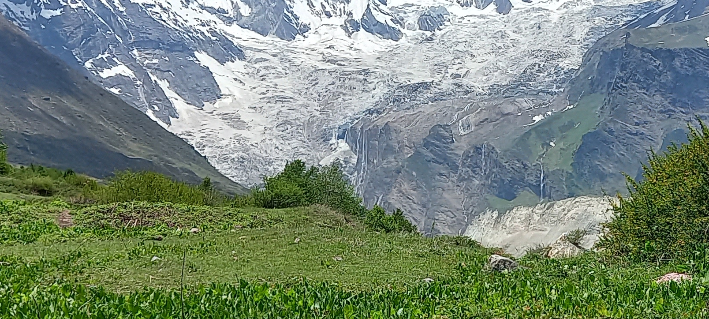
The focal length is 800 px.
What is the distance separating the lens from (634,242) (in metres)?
26.0

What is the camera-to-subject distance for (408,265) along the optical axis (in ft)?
82.1

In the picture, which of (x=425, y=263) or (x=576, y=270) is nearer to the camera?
(x=576, y=270)

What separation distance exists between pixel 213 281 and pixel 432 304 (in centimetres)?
792

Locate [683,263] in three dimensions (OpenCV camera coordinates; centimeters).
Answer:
(858, 272, 1994)

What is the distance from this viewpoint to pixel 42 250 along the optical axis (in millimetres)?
25071

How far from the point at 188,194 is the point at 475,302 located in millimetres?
50785

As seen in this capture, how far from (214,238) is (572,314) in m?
19.7

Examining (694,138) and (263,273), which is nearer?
(263,273)

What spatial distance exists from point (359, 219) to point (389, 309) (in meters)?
37.3

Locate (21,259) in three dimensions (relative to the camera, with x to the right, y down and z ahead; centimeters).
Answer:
(-828, 252, 2220)

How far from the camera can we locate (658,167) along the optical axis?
32461mm

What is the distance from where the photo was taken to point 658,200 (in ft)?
86.5

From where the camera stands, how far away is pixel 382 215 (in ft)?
208

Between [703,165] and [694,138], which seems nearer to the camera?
[703,165]

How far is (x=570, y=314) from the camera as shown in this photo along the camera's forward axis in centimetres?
1203

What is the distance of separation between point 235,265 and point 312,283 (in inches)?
195

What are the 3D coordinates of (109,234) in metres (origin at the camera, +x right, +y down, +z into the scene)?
(-8.52, 2.65, 30.63)

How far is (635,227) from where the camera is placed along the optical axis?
27772 millimetres

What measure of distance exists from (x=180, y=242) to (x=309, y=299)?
1584 cm

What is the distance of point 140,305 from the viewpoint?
12.7 m
